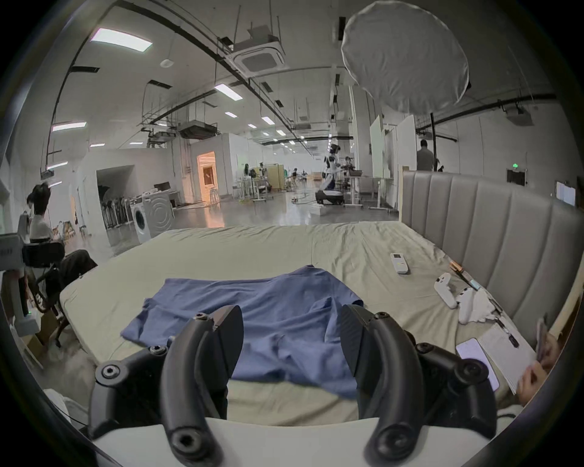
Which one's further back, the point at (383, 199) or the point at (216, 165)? point at (216, 165)
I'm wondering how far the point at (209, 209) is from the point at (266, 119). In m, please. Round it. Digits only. 4.6
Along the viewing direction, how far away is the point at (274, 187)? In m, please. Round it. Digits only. 6.9
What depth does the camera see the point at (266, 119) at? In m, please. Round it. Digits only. 6.4
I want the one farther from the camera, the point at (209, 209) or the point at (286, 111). point at (286, 111)
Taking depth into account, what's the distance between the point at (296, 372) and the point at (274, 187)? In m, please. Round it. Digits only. 7.0
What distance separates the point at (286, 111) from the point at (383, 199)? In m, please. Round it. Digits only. 5.7
